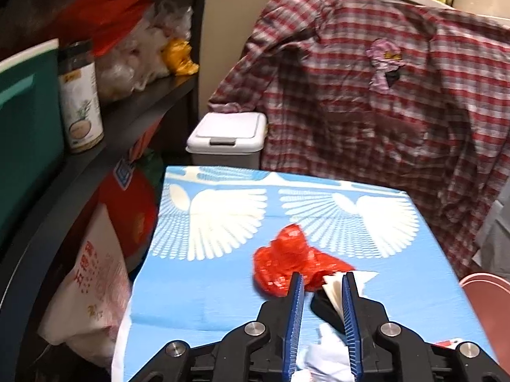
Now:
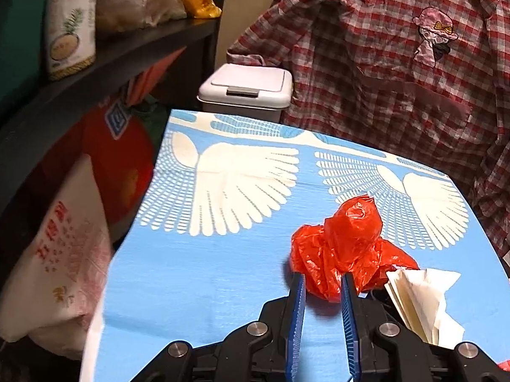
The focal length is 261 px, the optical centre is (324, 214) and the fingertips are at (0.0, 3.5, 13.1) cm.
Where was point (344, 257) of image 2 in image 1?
[283, 266]
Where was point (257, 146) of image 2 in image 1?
[234, 189]
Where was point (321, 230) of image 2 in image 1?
[270, 249]
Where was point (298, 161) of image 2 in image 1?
[266, 198]
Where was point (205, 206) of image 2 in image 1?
[197, 238]
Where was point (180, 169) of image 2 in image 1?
[178, 212]
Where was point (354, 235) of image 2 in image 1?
[286, 250]
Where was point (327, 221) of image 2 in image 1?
[272, 242]
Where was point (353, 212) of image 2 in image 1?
[284, 236]
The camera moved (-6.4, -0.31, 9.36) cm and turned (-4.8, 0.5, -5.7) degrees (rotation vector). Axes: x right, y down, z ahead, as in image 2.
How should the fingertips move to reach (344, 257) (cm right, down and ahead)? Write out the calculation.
Match in image 1: (283, 266)
Lens distortion: small
Corrected for the turn = (283, 266) rotated by (4.8, -0.5, 5.7) degrees = (277, 239)
Shift in x = 277 - 344 = -67 px
Pixels from centre = 277 - 324 = -47 px
Depth = (focal length * move right - pixels from centre * move ahead) / shift = (261 * (-6.4) - (-47) * 9.36) / (-67) = (-1670.4 - (-439.92)) / (-67) = -1230.48 / (-67) = 18.4 cm
Right of the camera = (x - centre x) * depth / focal length = (344 - 324) * 18.4 / 261 = 1.4 cm
Down from the camera = (y - centre y) * depth / focal length = (257 - 214) * 18.4 / 261 = 3.0 cm
Offset = (right, down, depth) - fingertips = (1.4, 3.0, 18.4) - (0.0, 3.5, 13.1) = (1.4, -0.5, 5.3) cm
Would the fingertips close on that exact spot? no
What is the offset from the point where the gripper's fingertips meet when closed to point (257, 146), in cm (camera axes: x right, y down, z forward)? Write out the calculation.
Match in image 1: (234, 189)
Lens distortion: too large to triangulate
Estimated depth ~ 33.3 cm
Right of the camera ~ -8.9 cm
Down from the camera ~ -9.1 cm
Offset = (right, down, depth) - fingertips = (-8.9, -9.1, 33.3) - (0.0, 3.5, 13.1) = (-8.9, -12.6, 20.2) cm
Would the fingertips close on that exact spot? no
